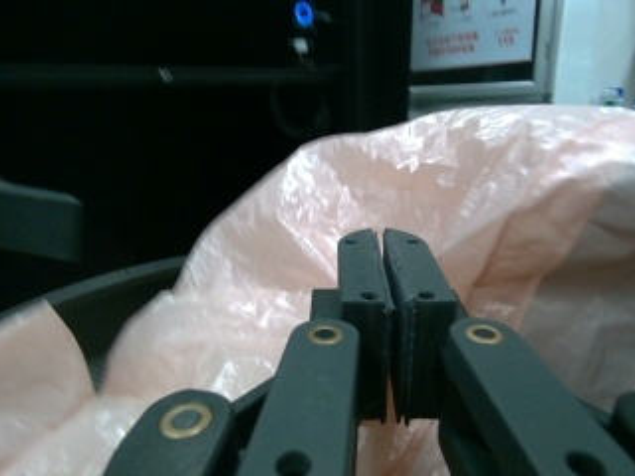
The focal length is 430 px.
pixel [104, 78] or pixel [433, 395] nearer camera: Pixel [433, 395].
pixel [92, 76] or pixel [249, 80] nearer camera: Pixel [92, 76].
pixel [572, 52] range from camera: 1.28 m.
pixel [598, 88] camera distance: 1.31 m.
